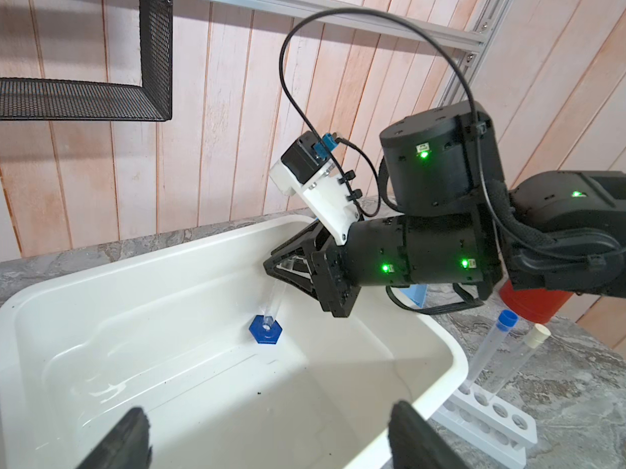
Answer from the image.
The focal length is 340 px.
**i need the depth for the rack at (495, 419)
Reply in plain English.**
43.5 cm from the camera.

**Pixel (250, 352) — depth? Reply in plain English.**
Its depth is about 45.2 cm.

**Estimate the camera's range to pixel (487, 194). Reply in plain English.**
24.0 cm from the camera.

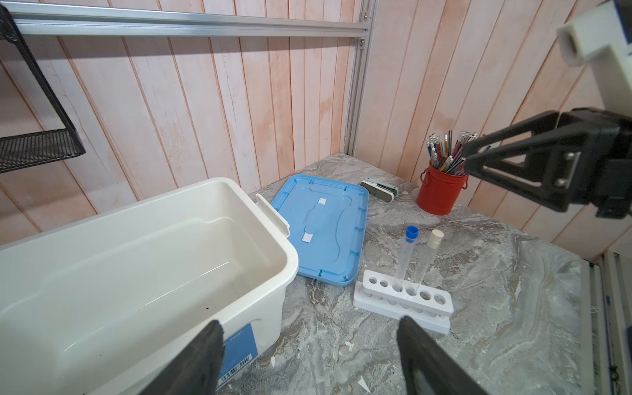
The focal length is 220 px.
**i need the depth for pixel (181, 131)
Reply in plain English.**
46.3 cm from the camera.

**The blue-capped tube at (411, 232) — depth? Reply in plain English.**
Its depth is about 30.2 cm.

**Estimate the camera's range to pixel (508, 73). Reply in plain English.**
52.6 cm from the camera.

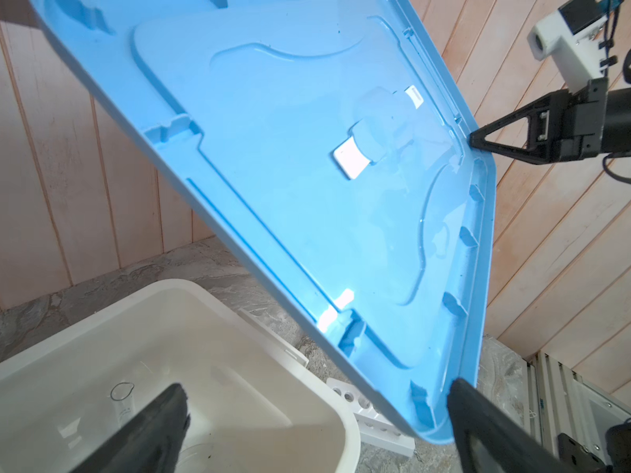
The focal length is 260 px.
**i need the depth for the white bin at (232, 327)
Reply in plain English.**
25.5 cm from the camera.

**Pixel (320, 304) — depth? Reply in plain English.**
Its depth is about 10.6 cm.

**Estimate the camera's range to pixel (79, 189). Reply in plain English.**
38.2 cm from the camera.

